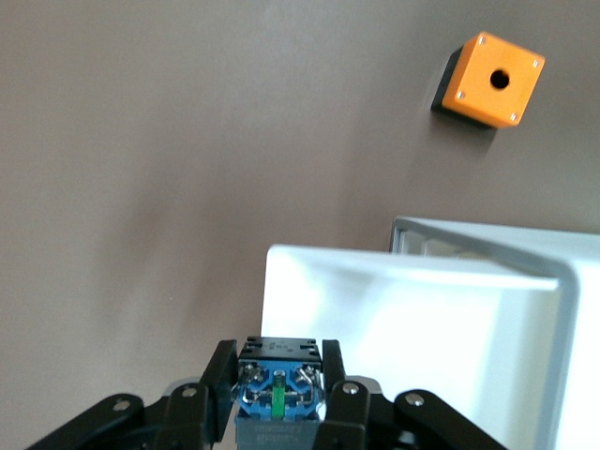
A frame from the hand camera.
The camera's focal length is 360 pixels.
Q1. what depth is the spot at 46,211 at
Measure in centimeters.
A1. 42.7 centimeters

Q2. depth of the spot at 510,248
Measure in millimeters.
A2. 229 millimeters

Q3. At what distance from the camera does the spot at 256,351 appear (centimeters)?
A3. 15.3 centimeters

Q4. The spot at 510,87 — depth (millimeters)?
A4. 378 millimeters

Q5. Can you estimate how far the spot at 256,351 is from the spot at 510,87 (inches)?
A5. 15.1 inches

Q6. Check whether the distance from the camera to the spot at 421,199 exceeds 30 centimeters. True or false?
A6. true

